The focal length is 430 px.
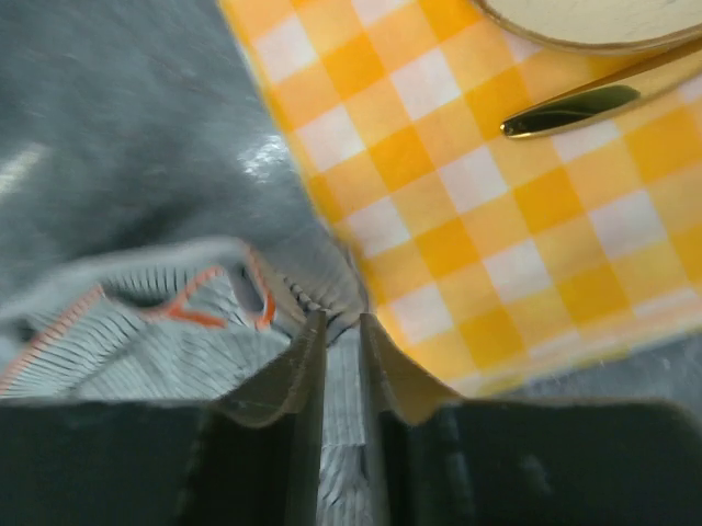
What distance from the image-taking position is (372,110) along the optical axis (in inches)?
8.27

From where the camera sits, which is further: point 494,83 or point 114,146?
point 114,146

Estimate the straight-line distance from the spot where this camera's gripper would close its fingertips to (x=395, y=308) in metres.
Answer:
0.082

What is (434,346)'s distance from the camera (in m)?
0.224

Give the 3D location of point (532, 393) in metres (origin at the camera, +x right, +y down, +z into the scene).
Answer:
(0.099, 0.070, 0.229)

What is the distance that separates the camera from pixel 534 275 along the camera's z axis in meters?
0.211

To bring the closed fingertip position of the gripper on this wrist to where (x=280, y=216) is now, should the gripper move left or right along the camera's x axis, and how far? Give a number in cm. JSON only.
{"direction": "left", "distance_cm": 3.6}

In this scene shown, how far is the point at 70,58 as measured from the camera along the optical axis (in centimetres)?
24.8

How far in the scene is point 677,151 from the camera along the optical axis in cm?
18.7

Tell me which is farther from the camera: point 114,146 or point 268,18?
point 114,146

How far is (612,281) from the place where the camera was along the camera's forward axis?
8.01 inches

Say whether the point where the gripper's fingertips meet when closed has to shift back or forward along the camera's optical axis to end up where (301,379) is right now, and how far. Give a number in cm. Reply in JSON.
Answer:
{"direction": "back", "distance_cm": 6.1}

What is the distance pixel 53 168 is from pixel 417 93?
0.750 ft

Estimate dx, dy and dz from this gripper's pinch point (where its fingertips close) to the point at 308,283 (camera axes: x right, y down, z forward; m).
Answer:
(-0.019, -0.011, 0.077)

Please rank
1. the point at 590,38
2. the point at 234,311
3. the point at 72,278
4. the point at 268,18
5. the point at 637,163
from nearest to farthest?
the point at 590,38
the point at 637,163
the point at 268,18
the point at 234,311
the point at 72,278

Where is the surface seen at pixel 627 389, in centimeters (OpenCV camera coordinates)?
(14.3, 6.4, 21.7)

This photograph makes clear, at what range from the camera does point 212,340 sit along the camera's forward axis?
0.258 metres

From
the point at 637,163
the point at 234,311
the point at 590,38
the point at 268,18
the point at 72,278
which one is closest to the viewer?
the point at 590,38

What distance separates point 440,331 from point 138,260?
184 millimetres

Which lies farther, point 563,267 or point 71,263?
point 71,263

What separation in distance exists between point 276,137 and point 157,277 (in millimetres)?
110

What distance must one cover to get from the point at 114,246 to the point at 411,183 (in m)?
0.190

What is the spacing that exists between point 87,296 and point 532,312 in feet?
0.854

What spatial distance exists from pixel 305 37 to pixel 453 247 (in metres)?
0.127

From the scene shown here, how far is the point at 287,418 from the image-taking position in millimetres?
62

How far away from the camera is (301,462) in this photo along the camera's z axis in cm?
6.5

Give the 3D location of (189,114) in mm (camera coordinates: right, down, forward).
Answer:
(-90, -84, 239)
